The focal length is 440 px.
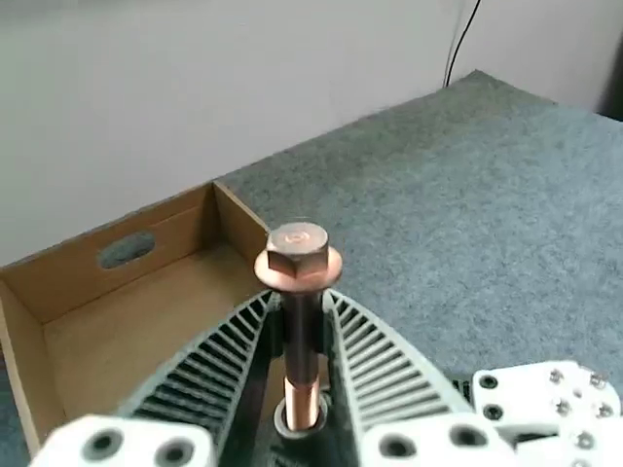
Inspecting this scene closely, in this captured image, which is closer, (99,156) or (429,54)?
(99,156)

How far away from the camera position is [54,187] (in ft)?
1.330

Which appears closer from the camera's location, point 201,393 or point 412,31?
point 201,393

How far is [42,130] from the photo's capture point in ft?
1.230

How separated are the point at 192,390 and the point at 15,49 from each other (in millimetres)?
359

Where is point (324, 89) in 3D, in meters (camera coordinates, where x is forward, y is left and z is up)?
(0.522, -0.024, 0.164)

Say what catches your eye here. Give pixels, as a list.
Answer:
- head-up copper bolt (299,261)

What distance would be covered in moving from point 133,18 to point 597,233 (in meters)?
0.448

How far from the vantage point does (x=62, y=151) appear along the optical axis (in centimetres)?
39.2

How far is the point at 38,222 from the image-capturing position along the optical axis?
1.356 feet

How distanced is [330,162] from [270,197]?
8.8cm

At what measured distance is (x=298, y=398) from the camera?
0.131m

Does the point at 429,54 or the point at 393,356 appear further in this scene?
the point at 429,54

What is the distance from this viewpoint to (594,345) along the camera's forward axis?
1.046 feet

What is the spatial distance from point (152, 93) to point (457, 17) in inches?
16.22

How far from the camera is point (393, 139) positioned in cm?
52.1

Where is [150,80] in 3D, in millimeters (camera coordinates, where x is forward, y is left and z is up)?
(403, 140, 135)

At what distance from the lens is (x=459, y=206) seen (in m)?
0.432
